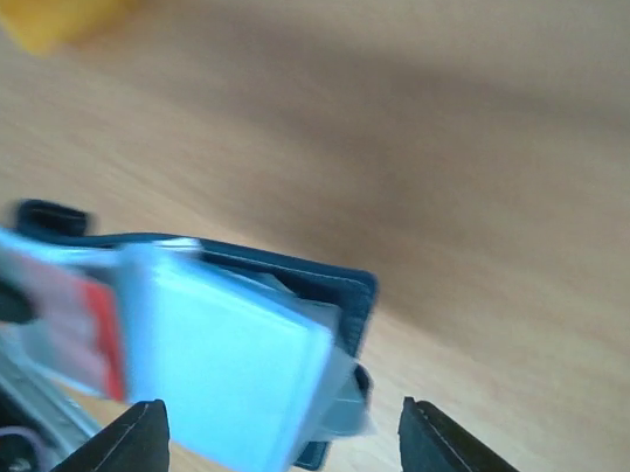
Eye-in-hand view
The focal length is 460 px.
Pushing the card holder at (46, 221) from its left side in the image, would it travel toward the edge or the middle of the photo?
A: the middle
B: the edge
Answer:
A
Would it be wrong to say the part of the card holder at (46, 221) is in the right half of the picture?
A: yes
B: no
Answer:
A
